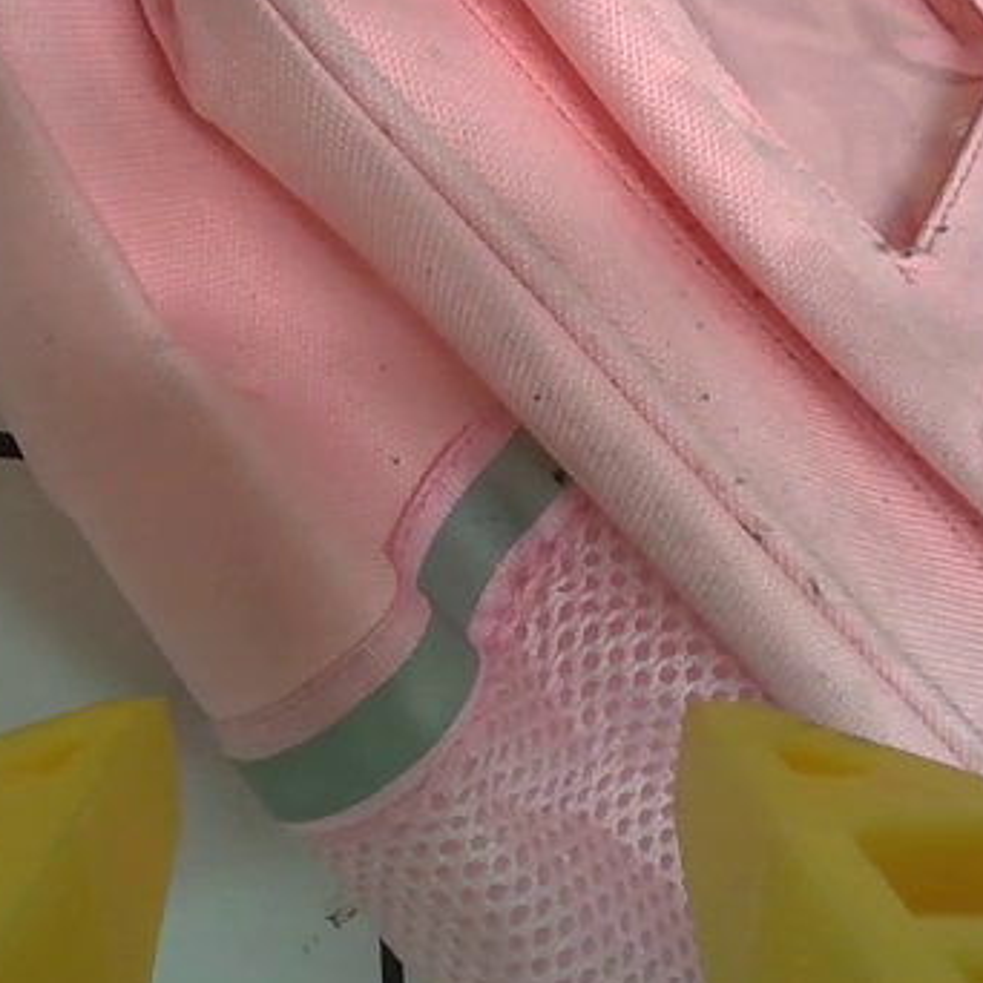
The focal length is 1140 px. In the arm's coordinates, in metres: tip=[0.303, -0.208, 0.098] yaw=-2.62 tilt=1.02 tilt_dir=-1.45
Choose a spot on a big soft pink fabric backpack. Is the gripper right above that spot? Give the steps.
Big soft pink fabric backpack: at (610, 188)
Spot straight below the gripper: (324, 769)
Offset right in the picture ≈ 0.022 m
Offset up in the picture ≈ 0.060 m
Picture right, in the arm's axes = (cos(yaw), sin(yaw)) = (cos(-2.62), sin(-2.62)) = (-0.867, -0.498)
Picture up, in the arm's axes = (-sin(yaw), cos(yaw)) = (0.498, -0.867)
Move = offset right · picture right + offset up · picture up = 0.022 · (-0.867, -0.498) + 0.060 · (0.498, -0.867) = (0.011, -0.063) m
Target = tip + move = (0.303, -0.208) + (0.011, -0.063) = (0.314, -0.271) m
Length of the move = √(0.011² + (-0.063)²) = 0.064 m
Lined up (within 0.02 m)? 0.064 ≥ 0.02, so no
